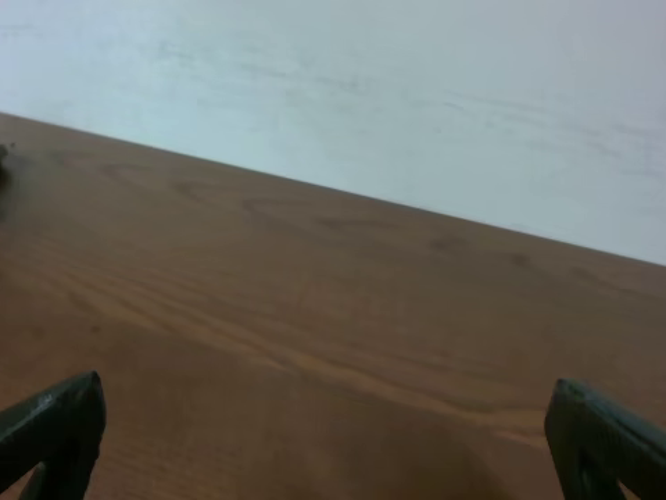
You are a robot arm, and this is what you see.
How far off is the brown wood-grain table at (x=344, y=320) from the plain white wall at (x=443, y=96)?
0.315 m.
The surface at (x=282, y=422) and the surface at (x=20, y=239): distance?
0.326 m.
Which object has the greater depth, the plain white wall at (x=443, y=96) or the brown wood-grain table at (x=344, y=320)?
The plain white wall.
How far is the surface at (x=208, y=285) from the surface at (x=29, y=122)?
0.530 m.
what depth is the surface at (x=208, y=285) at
0.406 m.
